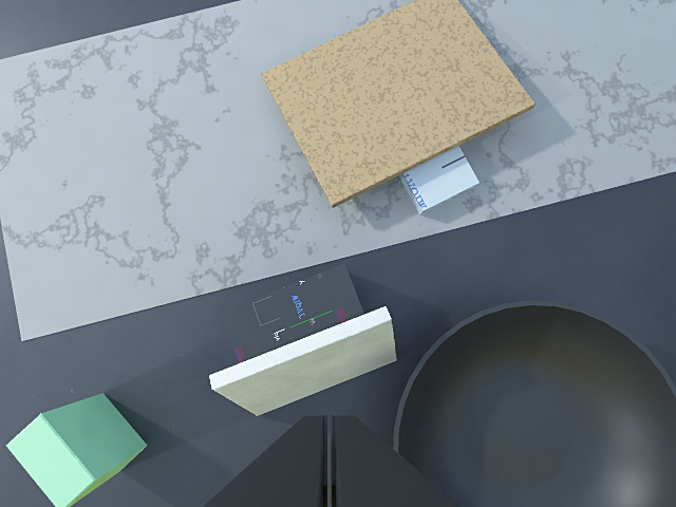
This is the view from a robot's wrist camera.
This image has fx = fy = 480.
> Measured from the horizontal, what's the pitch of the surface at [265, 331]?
0°
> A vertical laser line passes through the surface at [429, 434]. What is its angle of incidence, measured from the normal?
37°
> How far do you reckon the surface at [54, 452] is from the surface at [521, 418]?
0.278 m
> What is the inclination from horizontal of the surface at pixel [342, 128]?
10°
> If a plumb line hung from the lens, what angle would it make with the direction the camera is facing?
7°
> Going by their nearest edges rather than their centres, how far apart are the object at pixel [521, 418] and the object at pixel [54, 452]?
0.159 m
